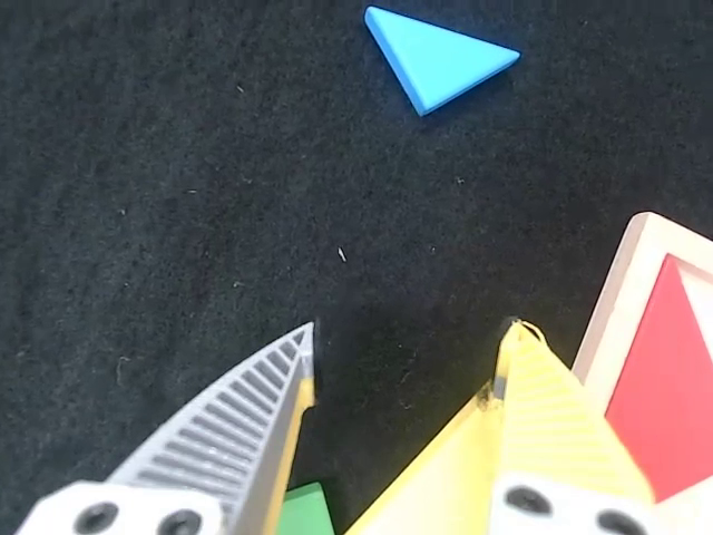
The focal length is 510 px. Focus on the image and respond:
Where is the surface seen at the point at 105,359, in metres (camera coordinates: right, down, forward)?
(-0.066, 0.027, 0.140)

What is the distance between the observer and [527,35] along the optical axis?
0.158 metres

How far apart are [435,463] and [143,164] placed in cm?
11.7

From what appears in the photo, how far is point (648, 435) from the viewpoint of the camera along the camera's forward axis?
0.148 meters

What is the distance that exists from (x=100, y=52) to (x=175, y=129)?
0.030m

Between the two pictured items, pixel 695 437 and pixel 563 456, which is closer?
pixel 563 456

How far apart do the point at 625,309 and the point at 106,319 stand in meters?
0.148

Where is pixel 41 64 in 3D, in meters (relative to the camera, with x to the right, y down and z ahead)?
(-0.084, -0.055, 0.141)

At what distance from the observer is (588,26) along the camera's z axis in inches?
6.32

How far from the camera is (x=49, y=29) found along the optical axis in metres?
0.142

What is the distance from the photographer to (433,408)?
15.0 centimetres

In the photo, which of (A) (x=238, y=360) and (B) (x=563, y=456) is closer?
(B) (x=563, y=456)

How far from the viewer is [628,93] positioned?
16.1 cm

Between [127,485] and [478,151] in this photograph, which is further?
[478,151]

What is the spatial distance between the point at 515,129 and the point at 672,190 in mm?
55

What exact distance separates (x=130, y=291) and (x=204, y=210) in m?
0.030

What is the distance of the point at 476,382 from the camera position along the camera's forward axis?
15.2cm

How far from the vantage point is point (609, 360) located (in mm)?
148

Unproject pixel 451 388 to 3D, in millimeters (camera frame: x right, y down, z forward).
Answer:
(32, 38, 151)

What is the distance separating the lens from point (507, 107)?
156 mm

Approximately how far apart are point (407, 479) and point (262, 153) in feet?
0.337
